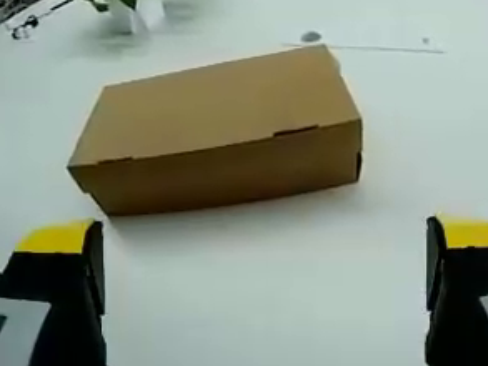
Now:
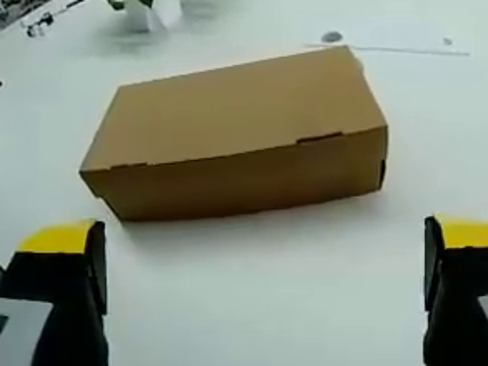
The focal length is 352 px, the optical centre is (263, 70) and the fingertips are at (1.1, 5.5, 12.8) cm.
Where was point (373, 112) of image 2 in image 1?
[348, 107]
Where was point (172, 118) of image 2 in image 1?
[155, 115]
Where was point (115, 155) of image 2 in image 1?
[102, 151]
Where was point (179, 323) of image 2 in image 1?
[168, 314]
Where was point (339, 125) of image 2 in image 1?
[314, 120]
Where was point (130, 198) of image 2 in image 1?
[116, 193]
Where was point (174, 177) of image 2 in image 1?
[158, 171]
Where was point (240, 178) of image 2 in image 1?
[220, 172]
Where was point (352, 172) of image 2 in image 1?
[328, 165]
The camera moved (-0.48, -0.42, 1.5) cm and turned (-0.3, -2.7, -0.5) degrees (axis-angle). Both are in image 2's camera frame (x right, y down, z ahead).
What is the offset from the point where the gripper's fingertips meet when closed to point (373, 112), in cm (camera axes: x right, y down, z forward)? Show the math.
In image 1: (348, 107)
Lens distortion: small
Corrected for the turn = (348, 107) rotated by (0.3, 2.7, 0.5) degrees = (365, 106)
Shift in x = 365 - 373 = -8 px, too small to triangulate
Estimated depth ≈ 30.1 cm
Right of the camera ≈ 9.9 cm
Down from the camera ≈ 3.7 cm
From the fingertips = (right, down, depth) - fingertips = (9.9, 3.7, 30.1) - (1.1, 5.5, 12.8) = (8.8, -1.8, 17.3) cm
Between the fingers? no
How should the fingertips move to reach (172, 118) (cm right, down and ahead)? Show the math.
In image 1: (155, 115)
Lens distortion: small
Corrected for the turn = (155, 115) rotated by (0.3, 2.7, 0.5) degrees = (173, 112)
Shift in y = 112 - 118 = -6 px, too small to triangulate
Estimated depth ≈ 35.4 cm
Right of the camera ≈ -9.4 cm
Down from the camera ≈ 5.0 cm
From the fingertips = (right, down, depth) - fingertips = (-9.4, 5.0, 35.4) - (1.1, 5.5, 12.8) = (-10.5, -0.5, 22.6) cm
Between the fingers? no
